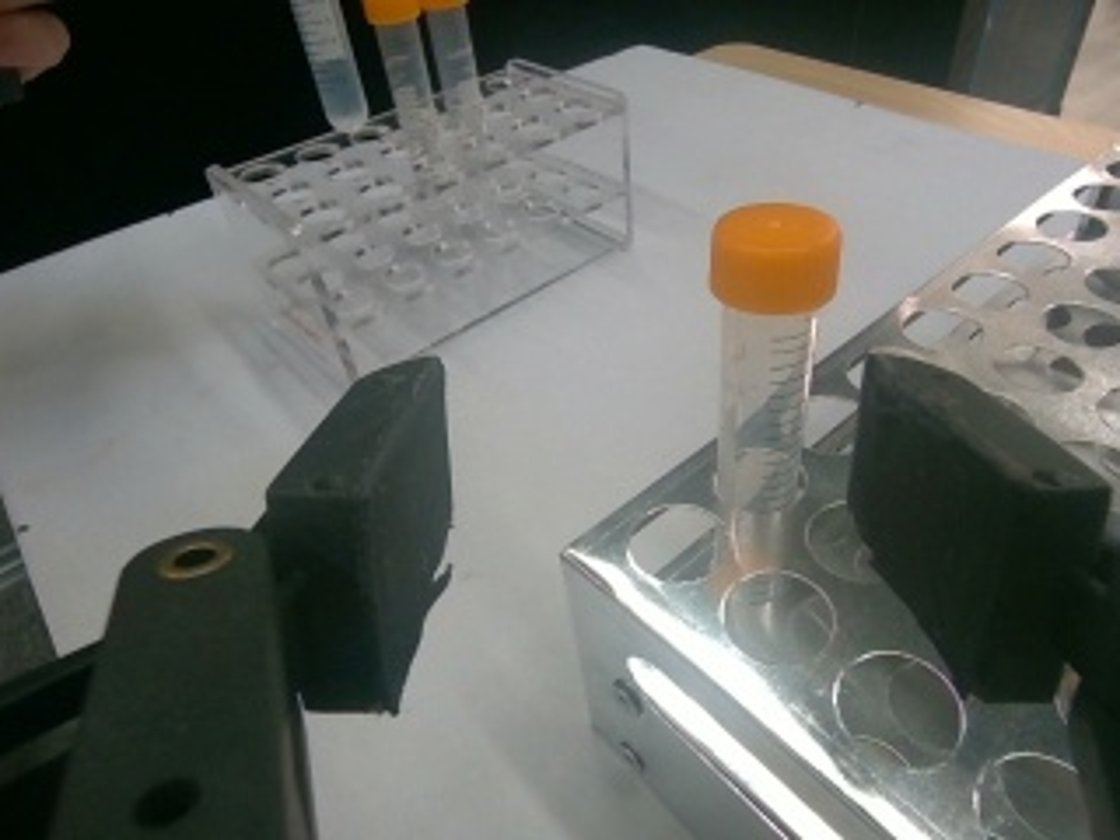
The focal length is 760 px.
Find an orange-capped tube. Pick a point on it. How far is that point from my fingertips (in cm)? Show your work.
Where the fingertips would meet: pixel (658, 464), depth ≈ 11.2 cm
Orange-capped tube: pixel (775, 239), depth ≈ 12.0 cm
Ahead = object depth - fingertip depth = 12.0 - 11.2 = 0.8 cm
Right of the fingertips ≈ 1.9 cm
Down from the fingertips ≈ -3.5 cm
Straight-line distance = sqrt(ahead^2 + right^2 + down^2) = sqrt(0.8^2 + 1.9^2 + (-3.5)^2) = 4.1 cm
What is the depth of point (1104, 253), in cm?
20.7
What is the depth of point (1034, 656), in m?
0.078
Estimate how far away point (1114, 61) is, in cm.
235.5
